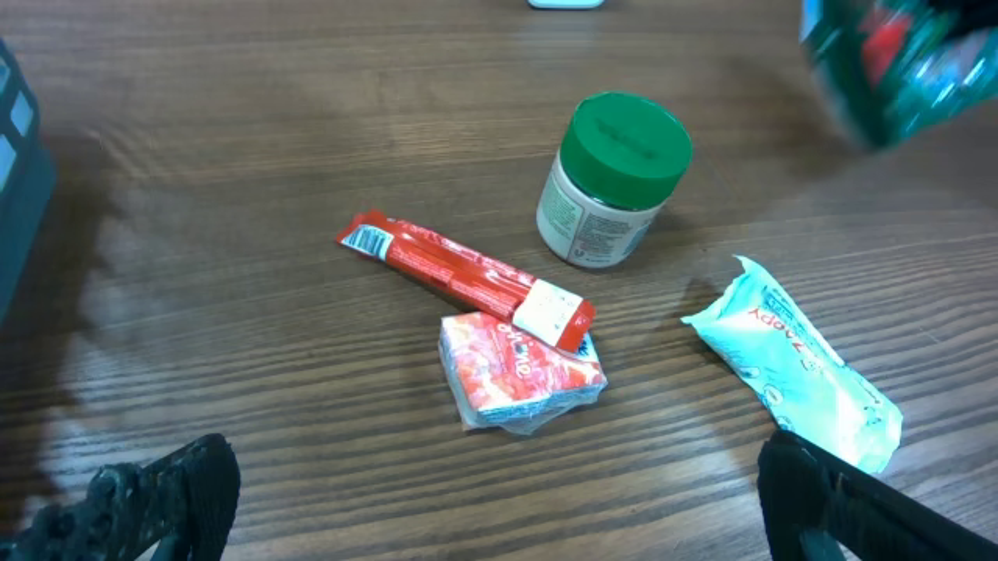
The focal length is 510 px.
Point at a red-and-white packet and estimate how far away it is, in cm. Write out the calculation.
Position in the image: (521, 298)
Edge pixels: (455, 297), (477, 252)
Apparent size = √((477 − 455)² + (297 − 252)²) = 50 px
Real size ≈ 2.6 cm
Distance from the camera = focal length × real size / apparent size = 510 × 2.6 / 50 = 26.5 cm
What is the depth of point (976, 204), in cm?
42.8
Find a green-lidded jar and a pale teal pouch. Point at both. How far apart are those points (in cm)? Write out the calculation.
Green-lidded jar: at (626, 155), depth ≈ 25.4 cm
Pale teal pouch: at (819, 398), depth ≈ 27.0 cm
Gap across the image ≈ 16.7 cm
Depth gap = 27.0 − 25.4 = 1.6 cm
Straight-line distance = √(gap across the image² + depth gap²) = √(16.7² + 1.6²) = 16.8 cm
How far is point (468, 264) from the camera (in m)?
0.265
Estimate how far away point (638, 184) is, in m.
0.251
